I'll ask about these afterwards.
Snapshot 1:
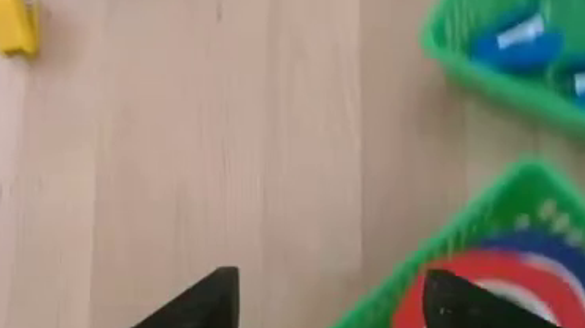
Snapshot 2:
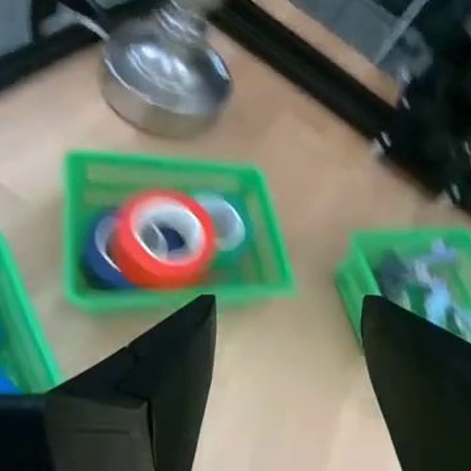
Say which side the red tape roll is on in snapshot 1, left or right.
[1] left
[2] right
[2] right
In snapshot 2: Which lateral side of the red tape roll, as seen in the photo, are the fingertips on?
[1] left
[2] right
[2] right
